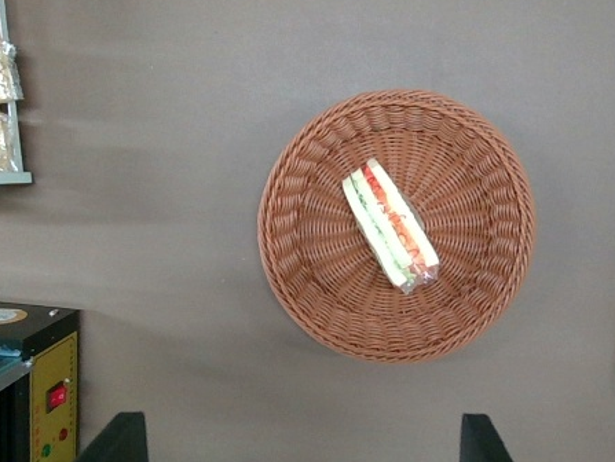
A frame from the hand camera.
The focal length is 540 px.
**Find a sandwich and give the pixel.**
(388, 226)

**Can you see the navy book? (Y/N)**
N

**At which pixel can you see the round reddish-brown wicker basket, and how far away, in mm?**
(304, 271), 616mm

